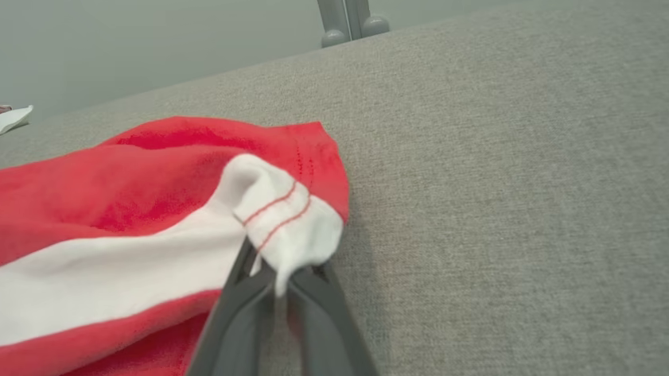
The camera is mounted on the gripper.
The distance between the camera and pixel (259, 293) comes out to 7.5 cm.
Seen from the camera, pixel (422, 153) lies at a depth of 20.6 cm.
Pixel (445, 40) lies at a distance from pixel (198, 3) of about 44.8 cm.
Weighing pixel (198, 3) against pixel (445, 40) for camera distance, the nearer is pixel (445, 40).
